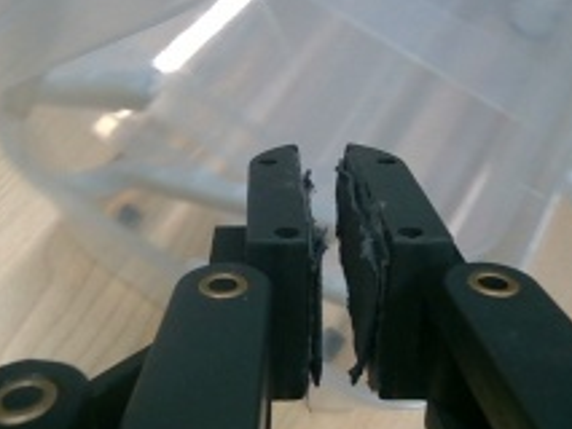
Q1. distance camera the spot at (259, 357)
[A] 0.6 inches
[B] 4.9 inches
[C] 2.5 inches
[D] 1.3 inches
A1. [C]

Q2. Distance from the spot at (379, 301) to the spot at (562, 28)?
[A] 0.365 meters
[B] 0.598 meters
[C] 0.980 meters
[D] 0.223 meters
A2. [A]

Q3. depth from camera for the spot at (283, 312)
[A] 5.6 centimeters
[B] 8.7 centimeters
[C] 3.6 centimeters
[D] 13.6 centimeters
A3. [B]

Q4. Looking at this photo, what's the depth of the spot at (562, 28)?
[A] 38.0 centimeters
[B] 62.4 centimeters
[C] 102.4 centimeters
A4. [A]

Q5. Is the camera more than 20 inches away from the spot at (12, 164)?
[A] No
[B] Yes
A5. [A]

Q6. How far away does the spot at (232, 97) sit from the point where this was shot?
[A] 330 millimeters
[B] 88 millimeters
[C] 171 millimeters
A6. [A]

